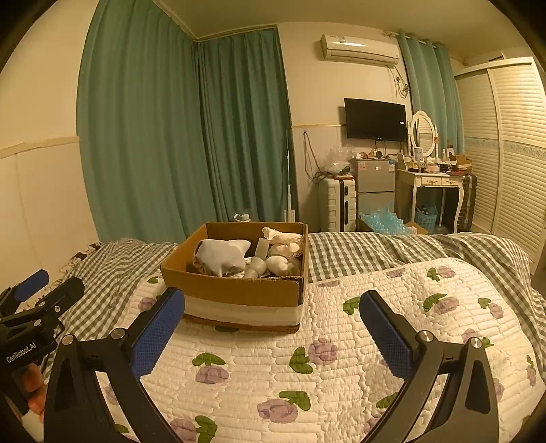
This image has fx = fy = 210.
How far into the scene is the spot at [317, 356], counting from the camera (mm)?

254

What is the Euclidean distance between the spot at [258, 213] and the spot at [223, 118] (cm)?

109.5

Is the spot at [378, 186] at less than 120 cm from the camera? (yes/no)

No

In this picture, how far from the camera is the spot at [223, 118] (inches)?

75.4

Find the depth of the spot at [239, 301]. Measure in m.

0.271

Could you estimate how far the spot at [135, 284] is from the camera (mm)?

393

